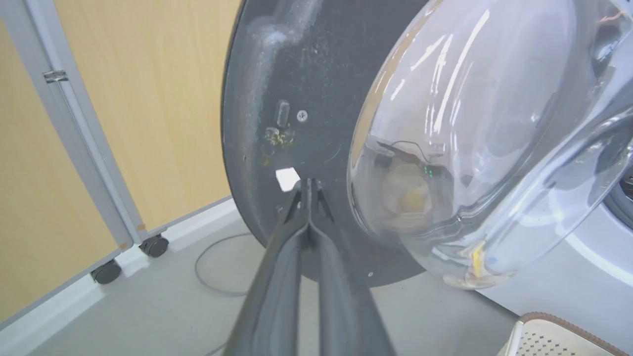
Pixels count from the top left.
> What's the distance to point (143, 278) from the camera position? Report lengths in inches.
25.7 in.
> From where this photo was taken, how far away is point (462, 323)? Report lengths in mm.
538 mm.
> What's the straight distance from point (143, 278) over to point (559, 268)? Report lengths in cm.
97.0 cm.
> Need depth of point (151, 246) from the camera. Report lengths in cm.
69.5 cm.
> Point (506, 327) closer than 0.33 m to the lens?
No.
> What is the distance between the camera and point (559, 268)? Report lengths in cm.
43.4 cm.
